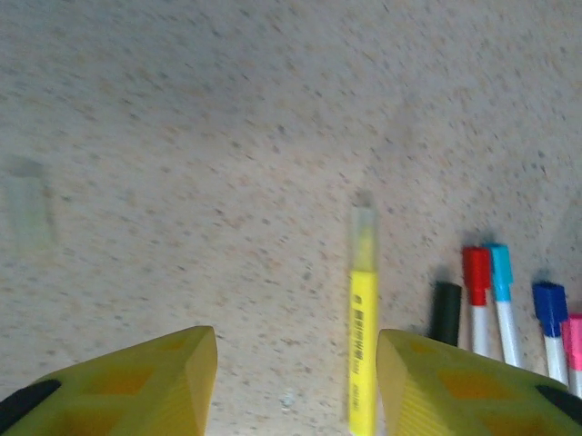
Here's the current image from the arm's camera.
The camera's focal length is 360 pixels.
the blue cap @ (550, 308) span:
3.4 centimetres.
object length the red cap @ (476, 256):
3.6 centimetres.
the blue cap @ (550, 308) distance from lens:
21.6 centimetres.
